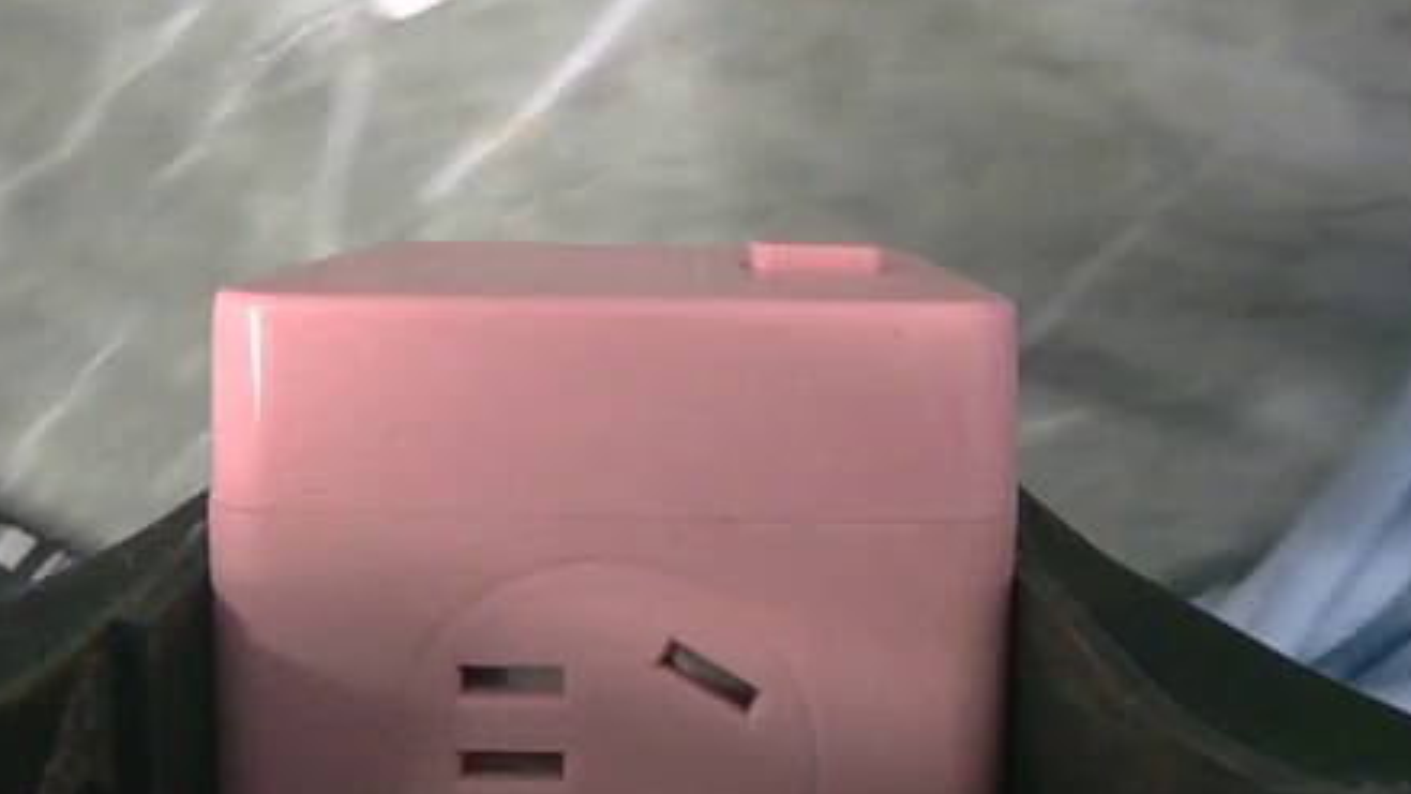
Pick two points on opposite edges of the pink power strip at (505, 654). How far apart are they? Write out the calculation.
Real span ≈ 5.7 cm
Edge pixels: (220, 654), (1004, 654)
Span in the image = 1004 - 220 = 784 px
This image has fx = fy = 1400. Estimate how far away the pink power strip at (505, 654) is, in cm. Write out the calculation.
Distance from the camera = focal length · real span / span in the image = 1400 · 5.7 / 784 = 10.2 cm
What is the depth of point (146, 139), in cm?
23.7
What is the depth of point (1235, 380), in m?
0.20
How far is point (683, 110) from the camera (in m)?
0.21
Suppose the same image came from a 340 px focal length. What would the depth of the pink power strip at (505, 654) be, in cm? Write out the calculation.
Distance from the camera = focal length · real span / span in the image = 340 · 5.7 / 784 = 2.5 cm
